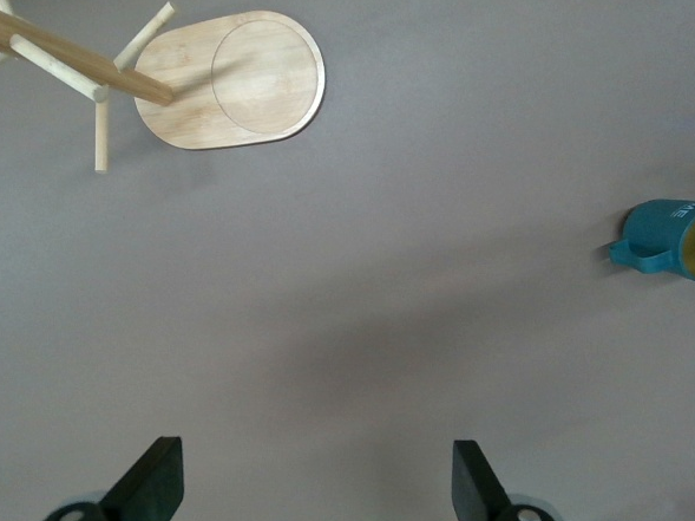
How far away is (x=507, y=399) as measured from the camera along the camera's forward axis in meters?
0.585

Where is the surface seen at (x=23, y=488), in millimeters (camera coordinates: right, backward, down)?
(-456, -629, 320)

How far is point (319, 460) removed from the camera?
23.97 inches

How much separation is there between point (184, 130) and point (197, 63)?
7.5 centimetres

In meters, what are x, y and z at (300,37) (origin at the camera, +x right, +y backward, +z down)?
(-0.052, -0.508, -0.245)

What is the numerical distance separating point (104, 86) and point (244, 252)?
0.980 feet

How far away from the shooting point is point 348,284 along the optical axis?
563mm

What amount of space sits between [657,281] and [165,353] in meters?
0.622

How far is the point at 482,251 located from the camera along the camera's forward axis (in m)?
0.551

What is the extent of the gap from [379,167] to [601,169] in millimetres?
258

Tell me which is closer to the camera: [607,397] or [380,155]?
[380,155]

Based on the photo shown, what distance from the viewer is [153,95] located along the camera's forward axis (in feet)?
1.574

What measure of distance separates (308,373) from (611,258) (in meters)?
0.396

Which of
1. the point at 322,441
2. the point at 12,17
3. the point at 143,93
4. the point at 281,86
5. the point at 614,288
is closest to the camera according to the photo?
the point at 12,17

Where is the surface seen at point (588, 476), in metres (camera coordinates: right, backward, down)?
(0.325, -0.602, 0.291)

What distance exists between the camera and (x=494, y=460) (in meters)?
0.602

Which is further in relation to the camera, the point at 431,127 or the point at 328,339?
the point at 328,339

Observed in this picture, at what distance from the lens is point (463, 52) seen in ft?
1.678

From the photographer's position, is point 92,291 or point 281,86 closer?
point 281,86

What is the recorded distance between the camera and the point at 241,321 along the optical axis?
57.6 centimetres

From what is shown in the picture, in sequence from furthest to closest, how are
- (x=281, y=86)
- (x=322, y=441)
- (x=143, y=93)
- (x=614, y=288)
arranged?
(x=322, y=441), (x=614, y=288), (x=281, y=86), (x=143, y=93)

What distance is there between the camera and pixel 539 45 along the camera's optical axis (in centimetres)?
50.8

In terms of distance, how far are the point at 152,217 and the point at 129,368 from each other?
20.1 cm
